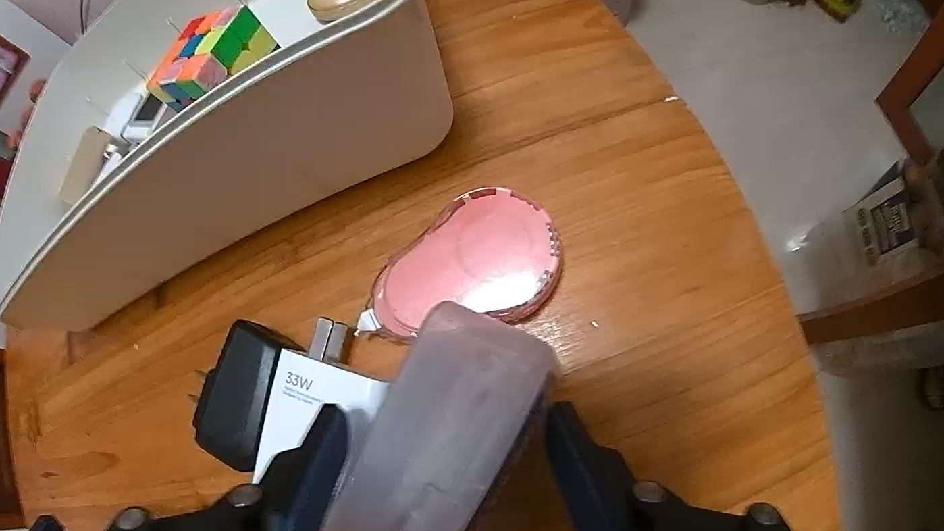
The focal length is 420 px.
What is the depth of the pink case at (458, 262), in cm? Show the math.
Actual size ≈ 6.4 cm
Endpoints: (377, 276), (561, 245)
Size in the image = √((561 − 377)² + (276 − 245)²) = 187 px
Depth = focal length × actual size ÷ size in the image = 420 × 6.4 ÷ 187 = 14.4 cm
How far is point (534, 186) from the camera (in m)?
0.16
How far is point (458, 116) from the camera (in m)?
0.17
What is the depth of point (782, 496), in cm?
10.8
